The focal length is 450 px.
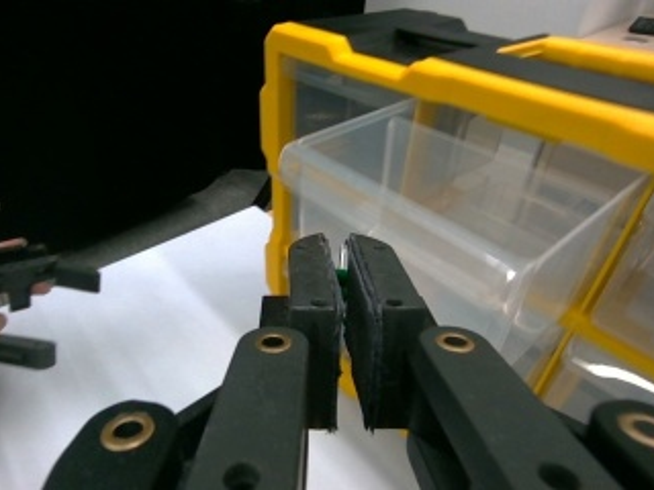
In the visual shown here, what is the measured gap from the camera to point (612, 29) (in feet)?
4.341

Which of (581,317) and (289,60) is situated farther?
(289,60)

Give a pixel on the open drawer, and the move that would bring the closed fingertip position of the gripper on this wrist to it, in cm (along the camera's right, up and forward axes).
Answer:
(436, 192), offset (5.8, 3.5, 13.4)

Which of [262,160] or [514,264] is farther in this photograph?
[262,160]

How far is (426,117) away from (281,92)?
0.427 feet

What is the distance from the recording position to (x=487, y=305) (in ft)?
0.490

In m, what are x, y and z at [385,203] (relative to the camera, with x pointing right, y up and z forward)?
(0.022, 0.016, 0.169)

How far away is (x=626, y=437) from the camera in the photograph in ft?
0.182

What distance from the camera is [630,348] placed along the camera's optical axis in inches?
8.92

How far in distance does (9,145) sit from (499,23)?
1.423m

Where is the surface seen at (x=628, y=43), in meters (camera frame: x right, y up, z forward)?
(0.773, 0.519, 1.189)

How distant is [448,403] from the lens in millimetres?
60

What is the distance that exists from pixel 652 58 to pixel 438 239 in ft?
0.765

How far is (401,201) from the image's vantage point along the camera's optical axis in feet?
0.555

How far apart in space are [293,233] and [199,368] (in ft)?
0.569

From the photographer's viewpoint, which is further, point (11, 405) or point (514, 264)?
point (11, 405)

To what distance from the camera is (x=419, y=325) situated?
0.078 m

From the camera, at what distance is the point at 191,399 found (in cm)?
42.2
